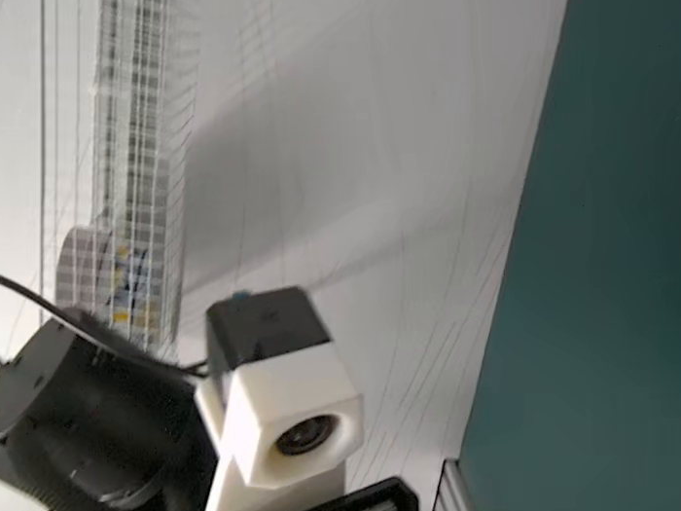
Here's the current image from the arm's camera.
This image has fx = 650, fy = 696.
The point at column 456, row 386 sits 71.8 centimeters from the camera.
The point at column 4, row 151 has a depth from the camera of 64.4 centimeters.
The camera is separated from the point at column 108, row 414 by 25.2 centimeters.
